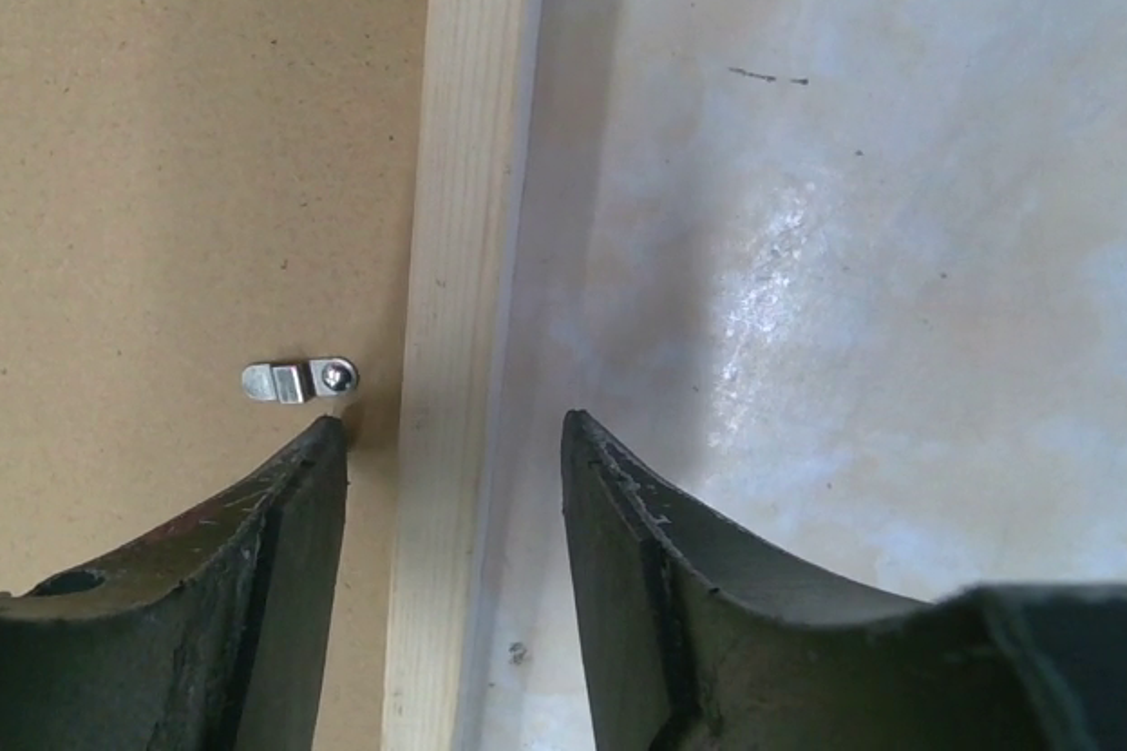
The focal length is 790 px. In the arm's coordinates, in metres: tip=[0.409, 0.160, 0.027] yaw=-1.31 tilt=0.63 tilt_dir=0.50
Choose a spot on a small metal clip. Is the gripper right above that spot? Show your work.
Small metal clip: at (322, 379)
Going straight down, the gripper lands at: (453, 429)
Offset right in the image ≈ -0.027 m
Offset up in the image ≈ 0.007 m
Image right, in the arm's axes = (cos(yaw), sin(yaw)) = (cos(-1.31), sin(-1.31)) = (0.258, -0.966)
Image up, in the arm's axes = (-sin(yaw), cos(yaw)) = (0.966, 0.258)
Move = offset right * image right + offset up * image up = -0.027 * (0.258, -0.966) + 0.007 * (0.966, 0.258) = (0.000, 0.028) m
Target = tip + move = (0.409, 0.160) + (0.000, 0.028) = (0.409, 0.188) m
Distance to move = sqrt(0.000^2 + 0.028^2) = 0.028 m
Lined up (within 0.02 m)? 0.028 >= 0.02, so no
